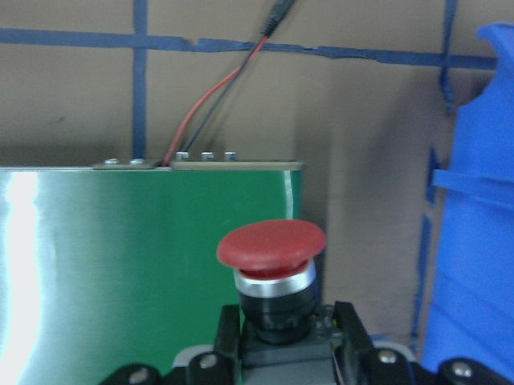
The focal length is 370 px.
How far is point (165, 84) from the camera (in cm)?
28.0
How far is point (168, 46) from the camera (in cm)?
27.6
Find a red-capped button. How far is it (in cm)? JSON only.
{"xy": [268, 249], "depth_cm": 13.6}
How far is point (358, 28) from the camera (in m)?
0.290
